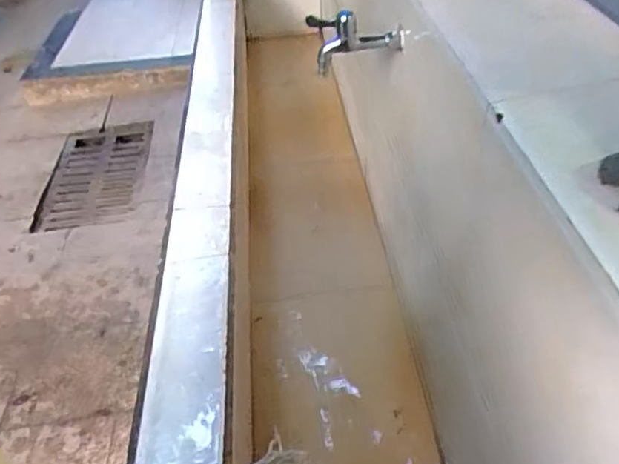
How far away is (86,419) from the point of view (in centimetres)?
155.8

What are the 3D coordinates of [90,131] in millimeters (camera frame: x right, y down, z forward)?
(-1008, -464, 2637)

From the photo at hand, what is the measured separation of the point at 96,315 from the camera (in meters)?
1.825

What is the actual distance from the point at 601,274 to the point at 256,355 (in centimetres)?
74.8

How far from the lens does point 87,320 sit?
1817 mm

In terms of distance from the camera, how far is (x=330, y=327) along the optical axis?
1.022 metres

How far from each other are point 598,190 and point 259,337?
2.429 ft

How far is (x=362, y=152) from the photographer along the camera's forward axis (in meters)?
1.383

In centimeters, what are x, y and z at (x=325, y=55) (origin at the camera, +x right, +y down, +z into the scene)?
(2.4, -25.5, 80.4)

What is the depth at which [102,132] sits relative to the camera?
106.00 inches

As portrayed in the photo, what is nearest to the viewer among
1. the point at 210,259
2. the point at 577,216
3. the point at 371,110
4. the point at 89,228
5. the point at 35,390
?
the point at 577,216

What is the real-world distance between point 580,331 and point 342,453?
573 mm

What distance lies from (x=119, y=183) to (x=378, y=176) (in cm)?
145.5

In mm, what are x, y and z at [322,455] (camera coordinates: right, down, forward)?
(21, 339, 860)

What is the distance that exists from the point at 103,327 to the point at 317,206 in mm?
843

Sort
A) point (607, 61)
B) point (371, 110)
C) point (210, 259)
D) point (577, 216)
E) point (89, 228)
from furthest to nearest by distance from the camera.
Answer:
point (89, 228) → point (371, 110) → point (210, 259) → point (607, 61) → point (577, 216)

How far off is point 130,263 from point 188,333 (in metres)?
1.320

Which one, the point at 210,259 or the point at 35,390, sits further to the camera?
the point at 35,390

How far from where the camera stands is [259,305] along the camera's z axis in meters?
1.063

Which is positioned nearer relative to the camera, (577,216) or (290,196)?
(577,216)

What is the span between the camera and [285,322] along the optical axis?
1036 millimetres

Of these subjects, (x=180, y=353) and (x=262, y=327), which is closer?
(x=180, y=353)

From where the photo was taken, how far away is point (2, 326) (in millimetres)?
1828
